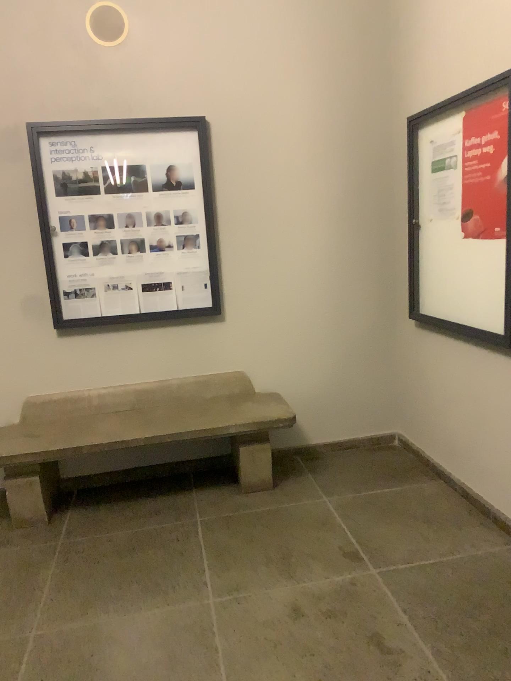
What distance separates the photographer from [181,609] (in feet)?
7.22

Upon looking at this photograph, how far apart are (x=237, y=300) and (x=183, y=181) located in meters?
0.76

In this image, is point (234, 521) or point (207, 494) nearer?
point (234, 521)

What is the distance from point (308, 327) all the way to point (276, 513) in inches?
46.0

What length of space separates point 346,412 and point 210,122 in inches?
77.4

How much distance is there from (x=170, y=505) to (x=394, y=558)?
1242mm

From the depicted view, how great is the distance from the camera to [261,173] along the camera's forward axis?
3.32m

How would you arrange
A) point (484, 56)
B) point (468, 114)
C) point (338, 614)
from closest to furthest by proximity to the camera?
point (338, 614)
point (484, 56)
point (468, 114)

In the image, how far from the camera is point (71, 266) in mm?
3213

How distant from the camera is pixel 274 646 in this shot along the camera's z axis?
1.97m

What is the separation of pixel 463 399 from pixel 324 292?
1060mm

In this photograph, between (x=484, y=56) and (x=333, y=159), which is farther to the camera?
(x=333, y=159)

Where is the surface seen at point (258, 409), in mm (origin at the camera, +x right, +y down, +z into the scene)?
(22, 438, 3217)

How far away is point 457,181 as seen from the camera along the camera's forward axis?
8.98 feet

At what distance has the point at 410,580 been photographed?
228 cm

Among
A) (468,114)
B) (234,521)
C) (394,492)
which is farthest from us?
(394,492)

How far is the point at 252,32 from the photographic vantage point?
318cm

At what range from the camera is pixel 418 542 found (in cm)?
254

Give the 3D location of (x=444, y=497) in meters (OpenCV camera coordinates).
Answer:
(0.99, 0.86, 2.94)

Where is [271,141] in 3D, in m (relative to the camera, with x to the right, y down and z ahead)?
(0.10, -1.12, 3.29)

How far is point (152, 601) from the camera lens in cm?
226

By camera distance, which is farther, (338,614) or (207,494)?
(207,494)

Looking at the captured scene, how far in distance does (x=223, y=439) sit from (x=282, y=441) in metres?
0.53
